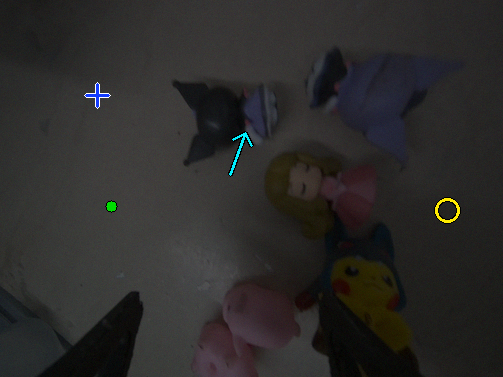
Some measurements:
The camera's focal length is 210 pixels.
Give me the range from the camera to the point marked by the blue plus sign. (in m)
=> 0.186
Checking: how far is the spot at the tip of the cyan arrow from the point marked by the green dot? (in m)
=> 0.137
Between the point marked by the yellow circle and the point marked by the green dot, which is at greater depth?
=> point marked by the green dot
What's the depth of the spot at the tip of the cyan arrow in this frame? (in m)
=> 0.138
